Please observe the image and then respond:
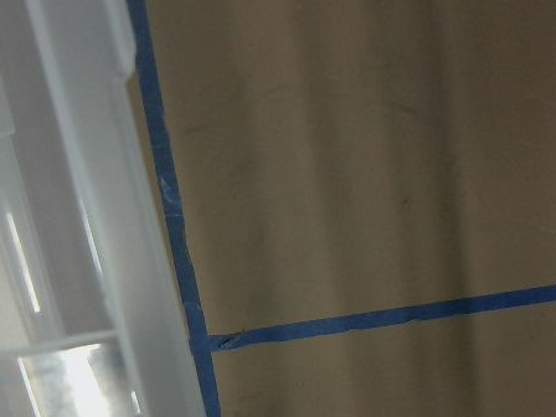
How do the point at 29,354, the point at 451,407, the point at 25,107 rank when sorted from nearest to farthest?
1. the point at 25,107
2. the point at 29,354
3. the point at 451,407

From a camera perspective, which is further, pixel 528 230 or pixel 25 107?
pixel 528 230

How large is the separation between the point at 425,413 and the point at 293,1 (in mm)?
243

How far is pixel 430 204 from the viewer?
1.025ft

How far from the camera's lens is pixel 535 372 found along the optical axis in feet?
1.099

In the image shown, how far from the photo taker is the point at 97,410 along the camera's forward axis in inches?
12.80

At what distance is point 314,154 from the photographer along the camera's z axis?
30.4 cm

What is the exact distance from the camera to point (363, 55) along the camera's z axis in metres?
0.296

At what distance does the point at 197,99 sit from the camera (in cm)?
29.7

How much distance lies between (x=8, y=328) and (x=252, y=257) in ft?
0.453

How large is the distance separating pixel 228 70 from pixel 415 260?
0.142m

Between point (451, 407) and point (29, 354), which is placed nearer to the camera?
point (29, 354)

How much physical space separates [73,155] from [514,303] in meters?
0.254

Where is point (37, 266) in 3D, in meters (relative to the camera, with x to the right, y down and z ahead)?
(-0.128, 0.031, 0.308)

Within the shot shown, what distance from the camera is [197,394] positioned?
0.328 metres

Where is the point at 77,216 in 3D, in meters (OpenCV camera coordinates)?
(-0.105, 0.004, 0.304)

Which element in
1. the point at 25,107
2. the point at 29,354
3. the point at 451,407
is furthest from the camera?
the point at 451,407

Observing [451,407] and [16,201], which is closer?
[16,201]

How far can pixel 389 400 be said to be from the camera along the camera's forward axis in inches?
13.18

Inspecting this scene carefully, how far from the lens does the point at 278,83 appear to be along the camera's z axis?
0.297m

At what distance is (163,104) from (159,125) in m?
0.011

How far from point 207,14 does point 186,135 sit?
60 millimetres

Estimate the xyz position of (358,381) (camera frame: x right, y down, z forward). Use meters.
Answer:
(0.047, 0.101, 0.332)
